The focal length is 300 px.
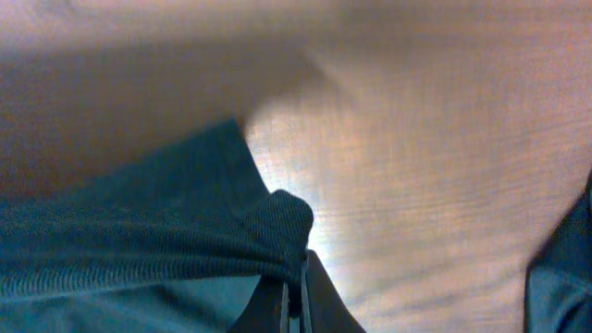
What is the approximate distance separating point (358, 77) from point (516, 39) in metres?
0.100

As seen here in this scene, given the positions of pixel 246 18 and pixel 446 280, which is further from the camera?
pixel 446 280

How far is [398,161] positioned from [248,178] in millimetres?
101

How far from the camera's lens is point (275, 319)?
63 mm

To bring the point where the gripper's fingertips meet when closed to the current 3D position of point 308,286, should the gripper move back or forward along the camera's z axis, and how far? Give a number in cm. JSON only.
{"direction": "back", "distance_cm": 2.3}

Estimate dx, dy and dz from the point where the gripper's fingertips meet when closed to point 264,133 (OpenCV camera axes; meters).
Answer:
(-0.019, -0.056, 0.108)

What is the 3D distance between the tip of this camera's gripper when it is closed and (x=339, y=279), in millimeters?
136

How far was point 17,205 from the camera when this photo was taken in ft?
0.721

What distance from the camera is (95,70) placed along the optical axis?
20.2 cm

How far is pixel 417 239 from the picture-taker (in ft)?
0.687

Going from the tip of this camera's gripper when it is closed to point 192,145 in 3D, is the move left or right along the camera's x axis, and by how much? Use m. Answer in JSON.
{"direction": "left", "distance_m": 0.068}

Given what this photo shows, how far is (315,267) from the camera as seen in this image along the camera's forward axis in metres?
0.083

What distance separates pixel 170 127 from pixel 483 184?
21.6 cm

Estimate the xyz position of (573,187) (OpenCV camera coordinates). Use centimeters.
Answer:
(18.6, 1.5, 19.8)

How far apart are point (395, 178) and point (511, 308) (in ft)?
0.423

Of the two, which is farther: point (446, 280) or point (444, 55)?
point (446, 280)

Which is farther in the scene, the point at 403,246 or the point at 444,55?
the point at 403,246

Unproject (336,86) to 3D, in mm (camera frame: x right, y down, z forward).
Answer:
(28, -51, 195)

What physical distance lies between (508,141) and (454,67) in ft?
0.201

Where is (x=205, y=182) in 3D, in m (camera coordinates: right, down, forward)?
(-0.059, 0.012, 0.202)

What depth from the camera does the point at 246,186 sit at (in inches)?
7.75

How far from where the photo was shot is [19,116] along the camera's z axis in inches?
8.25

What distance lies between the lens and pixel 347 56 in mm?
192

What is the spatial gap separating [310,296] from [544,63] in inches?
8.47

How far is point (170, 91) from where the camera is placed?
0.201 m
